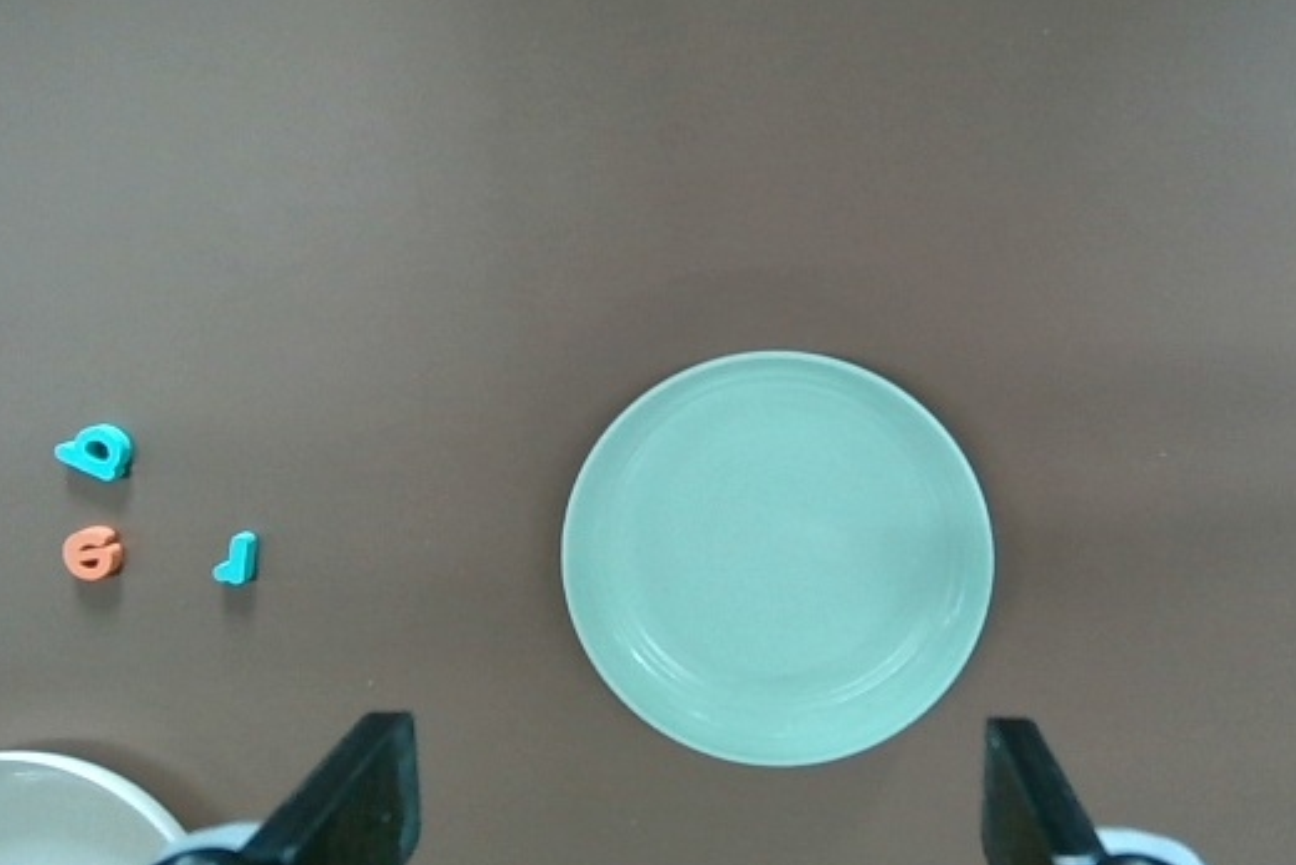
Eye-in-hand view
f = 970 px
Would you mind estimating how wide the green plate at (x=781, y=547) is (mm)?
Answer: 198
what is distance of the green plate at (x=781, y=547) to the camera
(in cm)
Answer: 46.3
